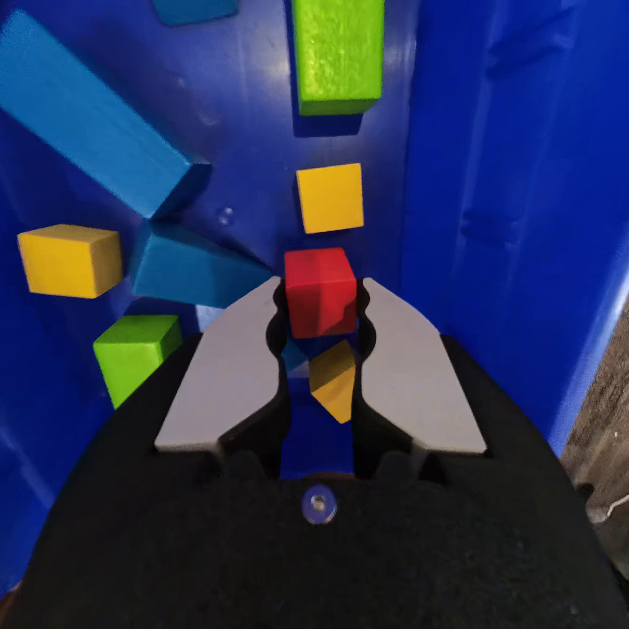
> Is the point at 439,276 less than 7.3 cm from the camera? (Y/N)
N
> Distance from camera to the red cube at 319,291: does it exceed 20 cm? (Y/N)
N
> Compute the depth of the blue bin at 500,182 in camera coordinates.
8.5 cm
